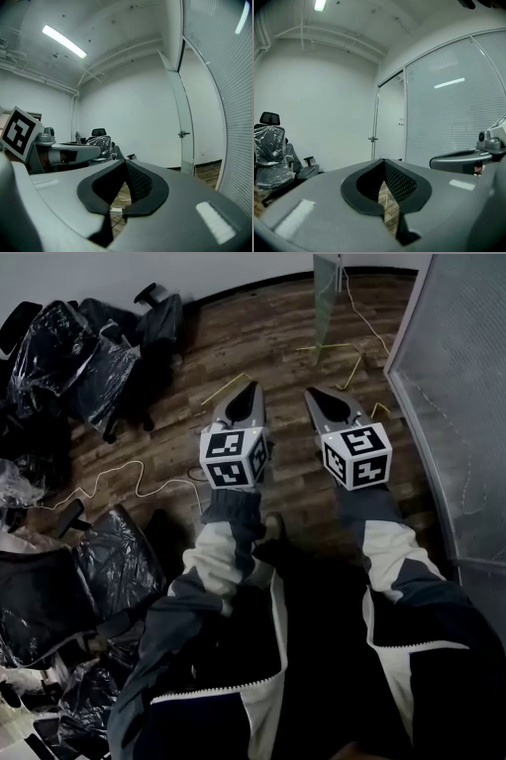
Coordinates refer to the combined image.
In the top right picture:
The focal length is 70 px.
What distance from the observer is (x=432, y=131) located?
70.3 cm

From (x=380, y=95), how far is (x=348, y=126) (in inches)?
40.62

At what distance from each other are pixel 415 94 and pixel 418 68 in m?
0.43

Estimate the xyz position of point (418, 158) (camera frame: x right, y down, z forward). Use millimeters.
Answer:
(464, 394, 794)

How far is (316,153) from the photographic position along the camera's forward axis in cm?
118.4

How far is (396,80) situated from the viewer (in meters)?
1.33

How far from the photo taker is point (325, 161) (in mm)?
1274

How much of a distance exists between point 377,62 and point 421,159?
2582mm

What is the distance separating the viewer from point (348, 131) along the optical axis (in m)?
1.58

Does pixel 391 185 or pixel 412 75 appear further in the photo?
pixel 412 75

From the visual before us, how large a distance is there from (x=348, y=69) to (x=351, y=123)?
4.547 feet

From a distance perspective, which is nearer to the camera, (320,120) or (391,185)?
(391,185)

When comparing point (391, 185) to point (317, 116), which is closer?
point (391, 185)

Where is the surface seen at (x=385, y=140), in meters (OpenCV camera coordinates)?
(0.106, 0.285, 1.386)

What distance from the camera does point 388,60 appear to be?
1516 mm

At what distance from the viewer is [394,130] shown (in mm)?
1244

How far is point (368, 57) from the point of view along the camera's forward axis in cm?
163.5
